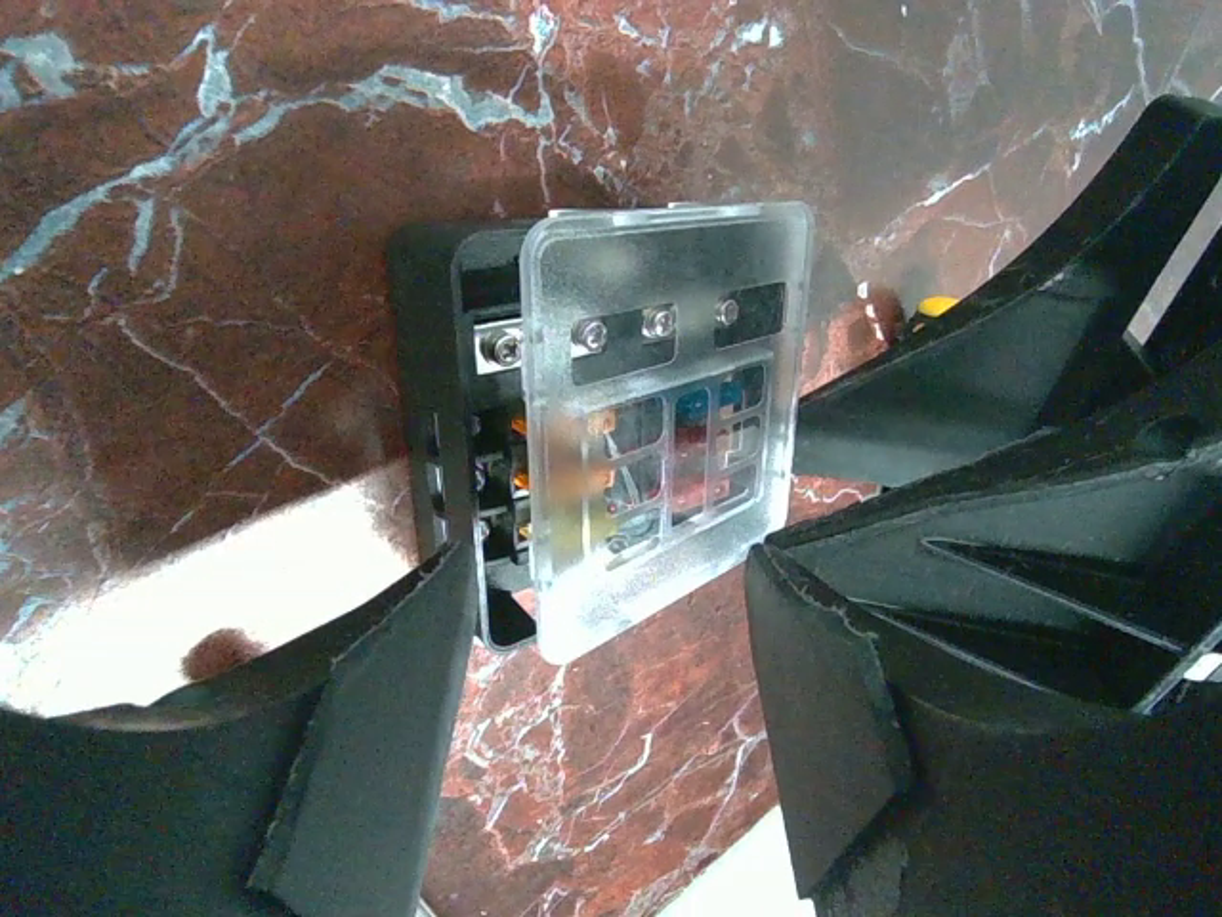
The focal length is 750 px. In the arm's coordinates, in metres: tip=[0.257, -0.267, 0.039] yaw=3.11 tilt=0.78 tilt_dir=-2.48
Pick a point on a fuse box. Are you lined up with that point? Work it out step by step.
Fuse box: pixel (600, 358)
Going straight down, the gripper lands at: (566, 539)
Error right in the image: about 0.008 m
Error up in the image: about 0.037 m
Image right, in the arm's axes = (cos(yaw), sin(yaw)) = (cos(3.11), sin(3.11)) = (-1.000, 0.032)
Image up, in the arm's axes = (-sin(yaw), cos(yaw)) = (-0.032, -1.000)
Move = error right * image right + error up * image up = 0.008 * (-1.000, 0.032) + 0.037 * (-0.032, -1.000) = (-0.009, -0.037) m
New position = tip + move = (0.257, -0.267) + (-0.009, -0.037) = (0.248, -0.304) m
Distance to move = sqrt((-0.009)^2 + (-0.037)^2) = 0.038 m
Lined up (within 0.02 m)? 0.038 >= 0.02, so no
